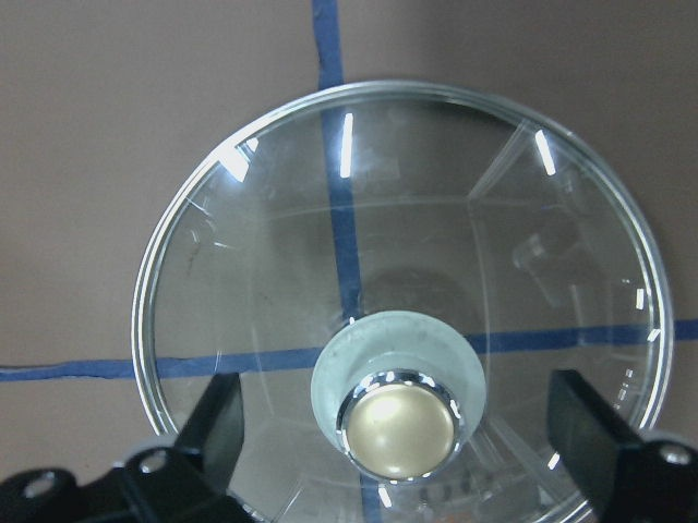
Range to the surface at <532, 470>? 24.9 cm, roughly.
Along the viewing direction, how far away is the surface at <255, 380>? It's about 24.4 cm away.
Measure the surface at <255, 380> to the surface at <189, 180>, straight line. They're about 9.8 cm apart.
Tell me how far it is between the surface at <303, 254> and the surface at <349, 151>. Somewhere around 4.9 cm.
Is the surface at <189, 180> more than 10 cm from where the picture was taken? Yes
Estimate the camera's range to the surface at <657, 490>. Approximately 8.3 cm.
